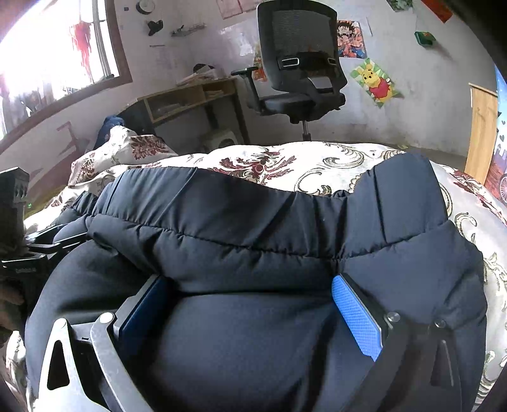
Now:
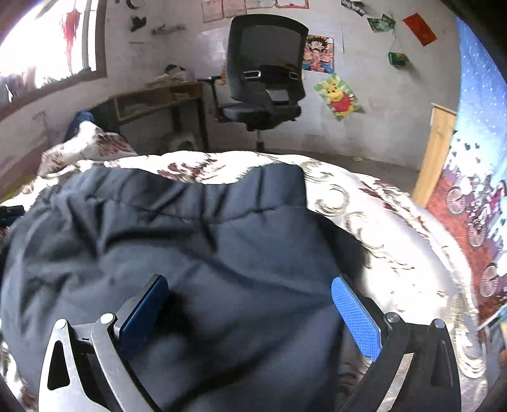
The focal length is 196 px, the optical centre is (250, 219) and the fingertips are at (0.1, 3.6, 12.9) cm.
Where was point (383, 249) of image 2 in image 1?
[496, 259]
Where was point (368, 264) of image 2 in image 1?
[486, 278]
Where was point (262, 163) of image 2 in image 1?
[338, 153]
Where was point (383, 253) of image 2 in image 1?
[496, 263]
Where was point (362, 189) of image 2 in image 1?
[456, 183]
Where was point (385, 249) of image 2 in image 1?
[497, 259]
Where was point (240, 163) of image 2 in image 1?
[309, 154]
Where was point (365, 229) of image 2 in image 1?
[477, 234]
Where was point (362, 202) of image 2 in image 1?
[463, 200]
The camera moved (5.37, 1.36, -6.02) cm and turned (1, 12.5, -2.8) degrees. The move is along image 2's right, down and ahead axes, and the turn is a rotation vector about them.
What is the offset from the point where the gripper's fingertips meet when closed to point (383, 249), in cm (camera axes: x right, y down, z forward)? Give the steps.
In image 1: (496, 259)
Lens distortion: too large to triangulate
Depth ≈ 14.9 cm
Right of the camera ≈ 12.3 cm
Down from the camera ≈ 2.7 cm
Offset = (right, down, depth) - fingertips = (12.3, 2.7, 14.9) - (0.1, 3.6, 12.9) = (12.2, -0.9, 2.0) cm
Is that point where the fingertips would close? no
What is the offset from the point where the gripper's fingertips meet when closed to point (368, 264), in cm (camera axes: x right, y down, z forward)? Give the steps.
In image 1: (486, 278)
Lens distortion: too large to triangulate
Depth ≈ 14.7 cm
Right of the camera ≈ 10.5 cm
Down from the camera ≈ 3.9 cm
Offset = (right, down, depth) - fingertips = (10.5, 3.9, 14.7) - (0.1, 3.6, 12.9) = (10.4, 0.3, 1.8) cm
Is that point where the fingertips would close? no
